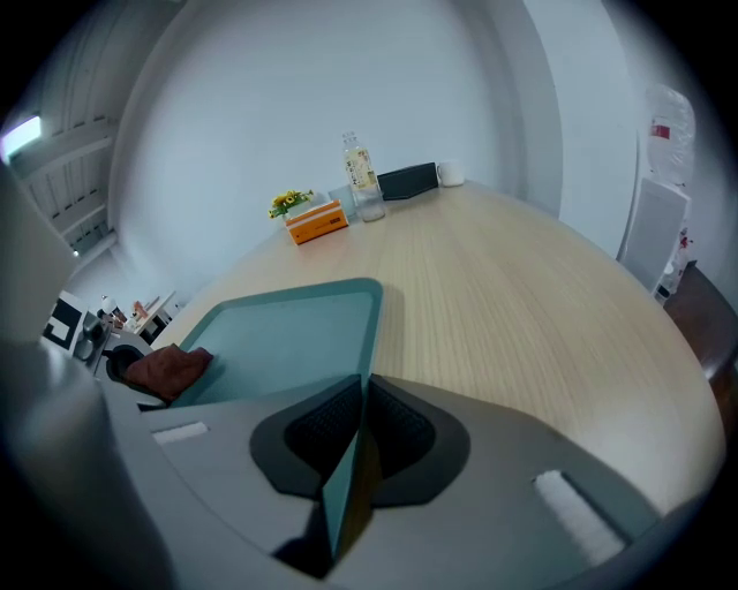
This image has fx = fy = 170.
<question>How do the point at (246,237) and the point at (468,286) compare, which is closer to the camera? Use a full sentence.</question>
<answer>Comparing the point at (246,237) and the point at (468,286), the smaller distance from the camera belongs to the point at (468,286).</answer>
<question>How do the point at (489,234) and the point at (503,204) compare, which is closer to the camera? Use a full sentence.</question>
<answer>Comparing the point at (489,234) and the point at (503,204), the smaller distance from the camera belongs to the point at (489,234).</answer>
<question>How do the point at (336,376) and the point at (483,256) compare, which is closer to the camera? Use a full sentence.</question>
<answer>Comparing the point at (336,376) and the point at (483,256), the smaller distance from the camera belongs to the point at (336,376).</answer>
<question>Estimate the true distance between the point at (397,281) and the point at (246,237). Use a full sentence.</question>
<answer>The distance separating the point at (397,281) and the point at (246,237) is roughly 127.4 centimetres.</answer>
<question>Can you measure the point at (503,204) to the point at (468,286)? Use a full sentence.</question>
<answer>The point at (503,204) and the point at (468,286) are 31.5 centimetres apart.</answer>
